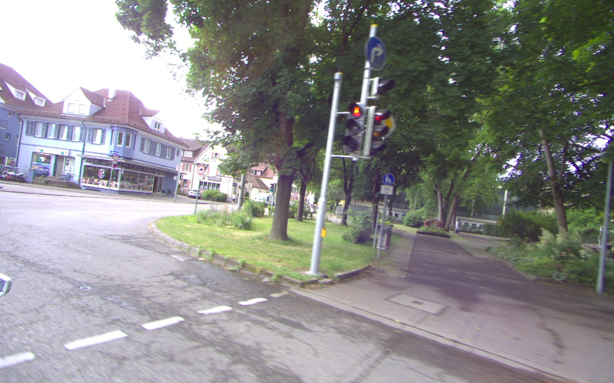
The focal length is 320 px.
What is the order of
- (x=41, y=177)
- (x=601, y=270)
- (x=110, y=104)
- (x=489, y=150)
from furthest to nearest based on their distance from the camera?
(x=110, y=104)
(x=41, y=177)
(x=489, y=150)
(x=601, y=270)

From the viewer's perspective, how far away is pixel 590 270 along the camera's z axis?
10165 millimetres

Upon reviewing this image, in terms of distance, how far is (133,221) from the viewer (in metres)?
13.3

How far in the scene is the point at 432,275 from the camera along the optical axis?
9171 mm

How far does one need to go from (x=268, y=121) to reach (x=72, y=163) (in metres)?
34.9

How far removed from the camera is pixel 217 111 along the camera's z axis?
928 cm

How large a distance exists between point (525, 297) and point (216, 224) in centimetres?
1220

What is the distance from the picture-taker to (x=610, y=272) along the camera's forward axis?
10927 mm

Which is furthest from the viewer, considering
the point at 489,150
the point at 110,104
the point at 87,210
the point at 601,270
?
the point at 110,104

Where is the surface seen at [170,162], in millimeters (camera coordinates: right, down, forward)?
(-18464, -4831, 42149)

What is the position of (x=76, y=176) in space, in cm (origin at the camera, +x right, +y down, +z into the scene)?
(-2536, -252, 3451)

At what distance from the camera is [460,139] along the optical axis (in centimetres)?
792

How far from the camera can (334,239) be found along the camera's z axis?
1554 centimetres

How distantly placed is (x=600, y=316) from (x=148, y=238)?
11.1m

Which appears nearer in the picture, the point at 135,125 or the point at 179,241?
the point at 179,241

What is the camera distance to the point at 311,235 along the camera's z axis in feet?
54.0

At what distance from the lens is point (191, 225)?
1385 cm

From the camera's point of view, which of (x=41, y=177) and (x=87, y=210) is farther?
(x=41, y=177)

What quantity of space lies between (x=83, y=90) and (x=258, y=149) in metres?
36.5

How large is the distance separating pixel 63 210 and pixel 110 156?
23522 millimetres

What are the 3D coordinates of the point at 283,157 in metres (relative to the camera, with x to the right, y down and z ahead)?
(-0.77, -1.28, 9.80)

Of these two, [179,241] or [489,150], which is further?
[489,150]

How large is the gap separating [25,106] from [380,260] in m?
51.1
